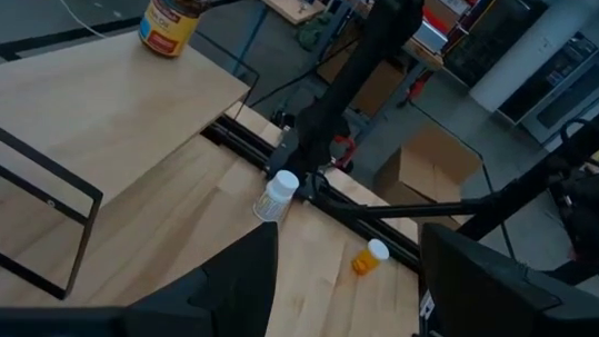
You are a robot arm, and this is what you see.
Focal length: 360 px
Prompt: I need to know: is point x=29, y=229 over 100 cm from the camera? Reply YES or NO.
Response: NO.

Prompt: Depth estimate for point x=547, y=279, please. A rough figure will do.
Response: I'd say 7 cm.

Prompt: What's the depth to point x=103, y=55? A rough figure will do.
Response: Close to 52 cm.

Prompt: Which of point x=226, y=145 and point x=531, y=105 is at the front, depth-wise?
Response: point x=226, y=145

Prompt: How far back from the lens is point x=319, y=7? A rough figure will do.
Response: Its depth is about 249 cm.

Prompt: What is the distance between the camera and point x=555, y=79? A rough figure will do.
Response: Around 533 cm.

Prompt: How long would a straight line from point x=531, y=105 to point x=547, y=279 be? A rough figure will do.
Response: It's about 671 cm.

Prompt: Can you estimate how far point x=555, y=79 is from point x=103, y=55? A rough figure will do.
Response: The distance is about 651 cm.

